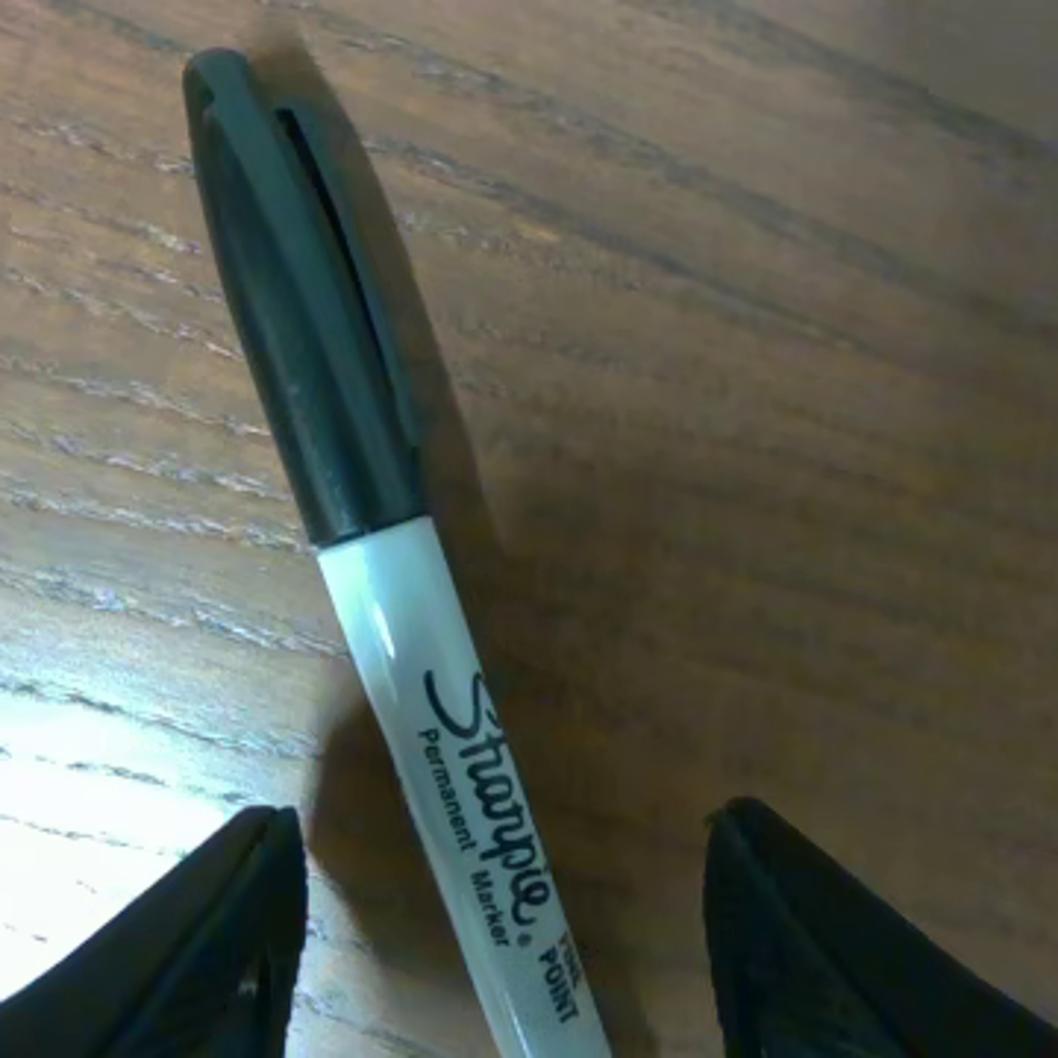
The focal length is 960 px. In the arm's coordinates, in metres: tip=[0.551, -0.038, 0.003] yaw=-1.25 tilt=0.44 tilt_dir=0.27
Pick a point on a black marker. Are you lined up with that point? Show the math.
Black marker: at (351, 483)
Spot straight below the gripper: (494, 872)
Error right in the image: about -0.015 m
Error up in the image: about 0.039 m
Image right, in the arm's axes = (cos(yaw), sin(yaw)) = (cos(-1.25), sin(-1.25)) = (0.315, -0.949)
Image up, in the arm's axes = (-sin(yaw), cos(yaw)) = (0.949, 0.315)
Move = error right * image right + error up * image up = -0.015 * (0.315, -0.949) + 0.039 * (0.949, 0.315) = (0.032, 0.027) m
New position = tip + move = (0.551, -0.038) + (0.032, 0.027) = (0.583, -0.011) m
Length of the move = sqrt(0.032^2 + 0.027^2) = 0.042 m
Lined up (within 0.02 m)? 0.042 >= 0.02, so no
